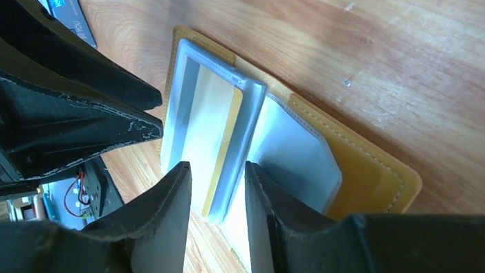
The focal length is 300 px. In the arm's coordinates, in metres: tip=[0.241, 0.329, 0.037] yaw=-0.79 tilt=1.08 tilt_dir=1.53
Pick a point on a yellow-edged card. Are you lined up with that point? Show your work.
Yellow-edged card: at (223, 142)
Spot straight below the gripper: (228, 164)
Offset right in the image ≈ -0.003 m
Offset up in the image ≈ 0.011 m
Image right, in the arm's axes = (cos(yaw), sin(yaw)) = (cos(-0.79), sin(-0.79)) = (0.704, -0.710)
Image up, in the arm's axes = (-sin(yaw), cos(yaw)) = (0.710, 0.704)
Move = offset right × image right + offset up × image up = -0.003 × (0.704, -0.710) + 0.011 × (0.710, 0.704) = (0.006, 0.010) m
New position = tip + move = (0.241, 0.329) + (0.006, 0.010) = (0.247, 0.339) m
Distance to move = √(0.006² + 0.010²) = 0.012 m
Lined up (within 0.02 m)? 0.012 < 0.02, so yes
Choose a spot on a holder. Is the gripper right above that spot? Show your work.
Holder: at (373, 173)
Spot straight below the gripper: (228, 164)
Offset right in the image ≈ 0.070 m
Offset up in the image ≈ 0.010 m (as if seen from straight overhead; perspective puts the point's pixel below the landing spot)
Image right, in the arm's axes = (cos(yaw), sin(yaw)) = (cos(-0.79), sin(-0.79)) = (0.704, -0.710)
Image up, in the arm's axes = (-sin(yaw), cos(yaw)) = (0.710, 0.704)
Move = offset right × image right + offset up × image up = 0.070 × (0.704, -0.710) + 0.010 × (0.710, 0.704) = (0.056, -0.043) m
New position = tip + move = (0.241, 0.329) + (0.056, -0.043) = (0.297, 0.286) m
Distance to move = √(0.056² + (-0.043)²) = 0.071 m
Lined up (within 0.02 m)? 0.071 ≥ 0.02, so no
